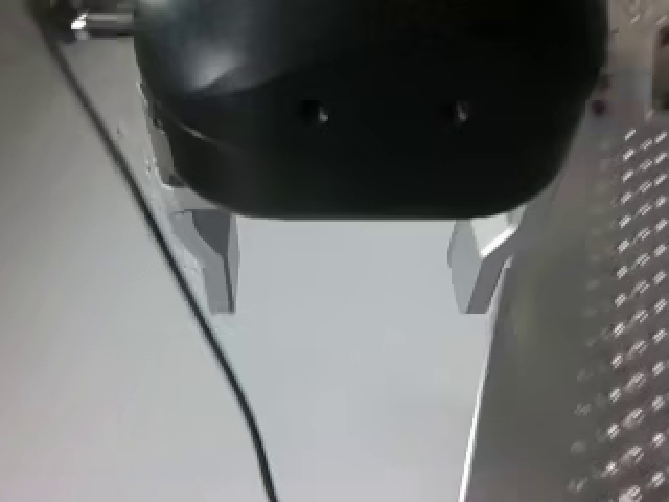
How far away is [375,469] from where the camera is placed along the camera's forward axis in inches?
12.87

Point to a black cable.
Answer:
(205, 333)

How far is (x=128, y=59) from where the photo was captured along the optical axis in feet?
2.13

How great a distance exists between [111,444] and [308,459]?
11.8 cm

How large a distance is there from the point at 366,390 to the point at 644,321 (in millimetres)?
157

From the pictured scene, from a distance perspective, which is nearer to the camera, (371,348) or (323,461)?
(323,461)

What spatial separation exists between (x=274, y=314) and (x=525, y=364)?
0.15 metres

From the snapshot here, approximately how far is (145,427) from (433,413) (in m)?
0.17

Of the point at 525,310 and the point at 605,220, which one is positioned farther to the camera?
the point at 605,220

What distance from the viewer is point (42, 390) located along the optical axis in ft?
1.29

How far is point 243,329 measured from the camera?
1.297 ft

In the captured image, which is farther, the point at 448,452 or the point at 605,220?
the point at 605,220

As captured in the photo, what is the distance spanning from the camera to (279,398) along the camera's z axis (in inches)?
14.19

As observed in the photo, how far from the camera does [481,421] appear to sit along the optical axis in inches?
13.16

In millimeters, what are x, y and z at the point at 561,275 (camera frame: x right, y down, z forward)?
(134, 14, 385)

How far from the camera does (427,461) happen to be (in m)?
0.33

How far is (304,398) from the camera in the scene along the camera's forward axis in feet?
1.18

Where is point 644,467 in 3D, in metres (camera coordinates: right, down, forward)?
(0.148, 0.103, 0.310)
